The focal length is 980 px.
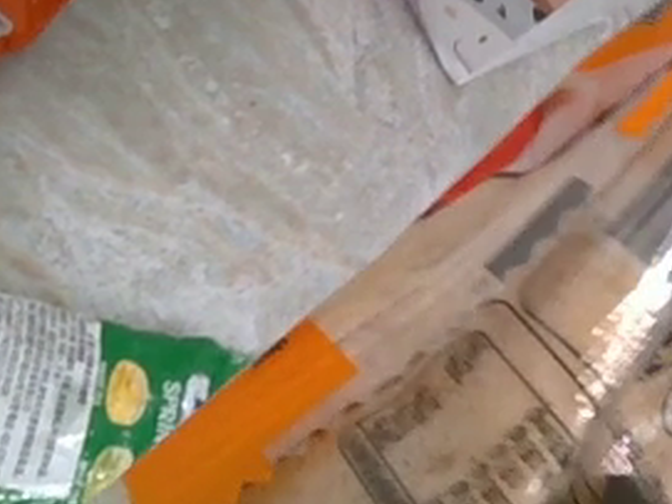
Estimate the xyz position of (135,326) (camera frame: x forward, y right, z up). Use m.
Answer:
(0.294, -0.056, -0.021)

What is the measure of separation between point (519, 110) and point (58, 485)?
24.0 cm

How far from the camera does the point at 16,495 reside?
0.238 meters

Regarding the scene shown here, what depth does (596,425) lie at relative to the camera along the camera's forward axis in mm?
83

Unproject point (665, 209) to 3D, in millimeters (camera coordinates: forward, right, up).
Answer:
(82, 29, 4)

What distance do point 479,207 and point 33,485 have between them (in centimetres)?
18.1

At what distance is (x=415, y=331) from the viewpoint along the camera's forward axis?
0.273 feet

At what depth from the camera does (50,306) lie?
0.263 metres

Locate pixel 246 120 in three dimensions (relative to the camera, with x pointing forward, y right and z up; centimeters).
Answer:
(33.1, -2.9, 4.4)

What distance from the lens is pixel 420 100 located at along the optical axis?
37.4 centimetres

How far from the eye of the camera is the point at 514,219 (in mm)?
85

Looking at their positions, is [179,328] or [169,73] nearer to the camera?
[179,328]

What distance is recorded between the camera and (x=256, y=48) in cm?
34.1

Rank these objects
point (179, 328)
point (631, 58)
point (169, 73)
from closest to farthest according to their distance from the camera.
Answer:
point (631, 58), point (179, 328), point (169, 73)

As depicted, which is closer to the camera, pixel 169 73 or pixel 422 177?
pixel 169 73

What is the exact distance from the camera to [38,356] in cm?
25.0

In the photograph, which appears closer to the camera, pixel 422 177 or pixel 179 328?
pixel 179 328

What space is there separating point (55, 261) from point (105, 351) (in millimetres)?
38

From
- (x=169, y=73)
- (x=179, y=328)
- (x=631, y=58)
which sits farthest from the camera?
(x=169, y=73)

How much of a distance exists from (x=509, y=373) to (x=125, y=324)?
0.224 metres

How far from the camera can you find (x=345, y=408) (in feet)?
0.273

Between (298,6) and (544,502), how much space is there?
29.6cm

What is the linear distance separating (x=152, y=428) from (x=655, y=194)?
0.663 feet
